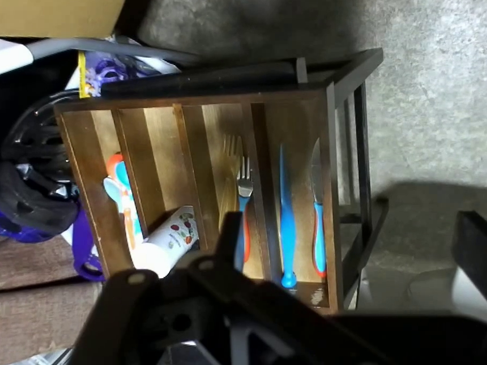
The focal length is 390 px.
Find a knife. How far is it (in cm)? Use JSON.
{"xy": [316, 168], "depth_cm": 39.6}
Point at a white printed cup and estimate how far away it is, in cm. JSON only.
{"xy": [164, 246], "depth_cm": 40.2}
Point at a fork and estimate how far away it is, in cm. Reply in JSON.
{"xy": [245, 187], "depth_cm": 41.5}
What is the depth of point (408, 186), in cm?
107.6
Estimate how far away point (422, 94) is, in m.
0.997
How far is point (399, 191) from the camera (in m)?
1.085
